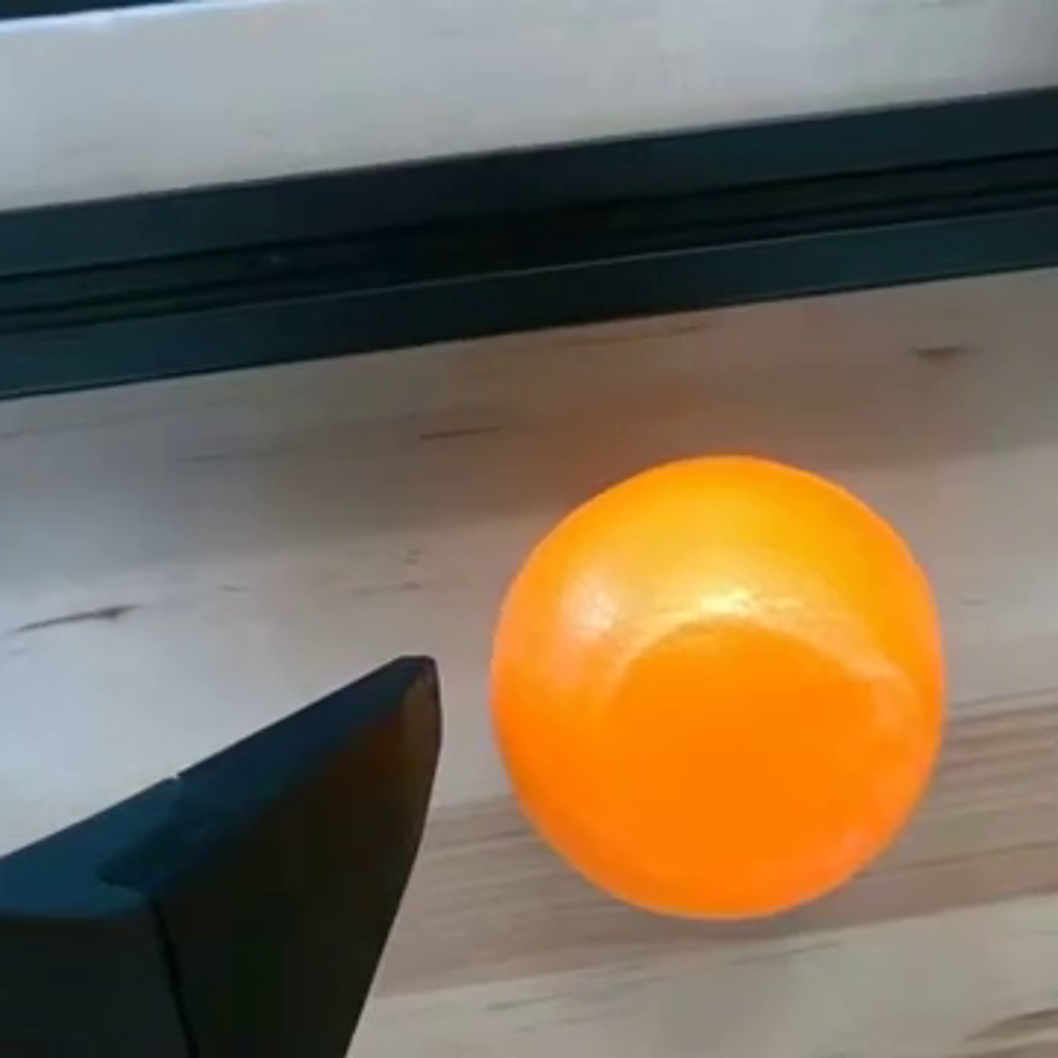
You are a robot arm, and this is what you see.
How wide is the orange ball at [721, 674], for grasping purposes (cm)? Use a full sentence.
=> The width of the orange ball at [721, 674] is 4.6 cm.
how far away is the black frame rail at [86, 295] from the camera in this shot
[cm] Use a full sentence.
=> Looking through the camera, the black frame rail at [86, 295] is about 11.4 cm away.
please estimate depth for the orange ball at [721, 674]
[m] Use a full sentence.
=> In camera coordinates, the orange ball at [721, 674] has a depth of 0.091 m.
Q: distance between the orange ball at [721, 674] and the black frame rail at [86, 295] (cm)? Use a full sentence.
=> In the real scene, the orange ball at [721, 674] and the black frame rail at [86, 295] are separated by 8.9 cm, point to point.
